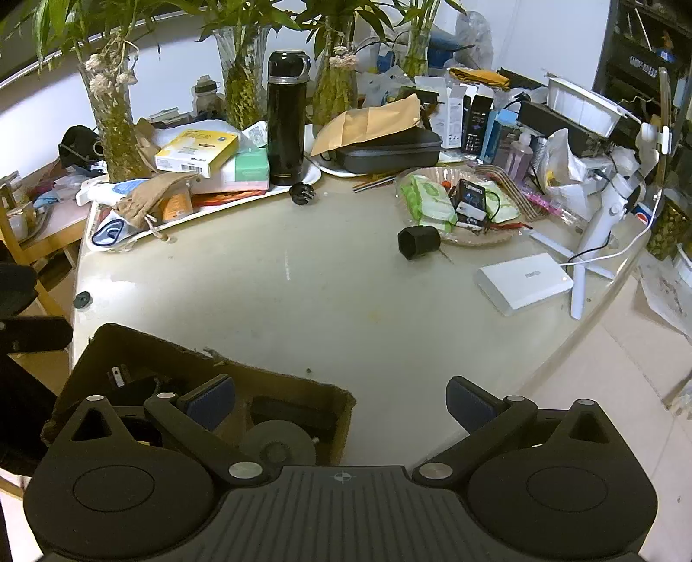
<question>Work out how far the small black cylinder located at (418, 242) is from the camera's viewpoint.</question>
<answer>16.3 inches</answer>
<question>Where in the image do you see a tall black flask, and how far from the camera (in inches)?</question>
<answer>(286, 121), 18.2 inches</answer>
<question>distance from camera to pixel (275, 179)?</question>
<answer>21.1 inches</answer>
<question>Depth comparison between the tray located at (242, 201) and pixel (294, 269): which is farther?</question>
<answer>the tray located at (242, 201)</answer>
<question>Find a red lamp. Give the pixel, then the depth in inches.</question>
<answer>not in this picture</answer>
<question>Find out if pixel (195, 195) is farther than 9 inches from the camera
Yes or no?</question>
<answer>yes</answer>
<question>At which pixel can you see the white tripod, and how far away, in inches?</question>
<answer>(606, 225), 14.4 inches</answer>
